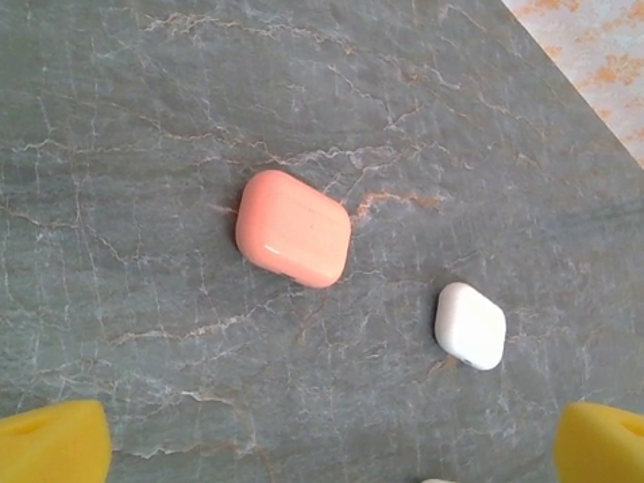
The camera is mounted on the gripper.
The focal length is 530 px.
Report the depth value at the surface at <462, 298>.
0.321m

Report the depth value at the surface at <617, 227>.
0.597m

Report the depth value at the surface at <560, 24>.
0.539m

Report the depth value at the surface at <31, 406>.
0.172m

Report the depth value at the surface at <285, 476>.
0.234m

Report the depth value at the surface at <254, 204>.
0.228m

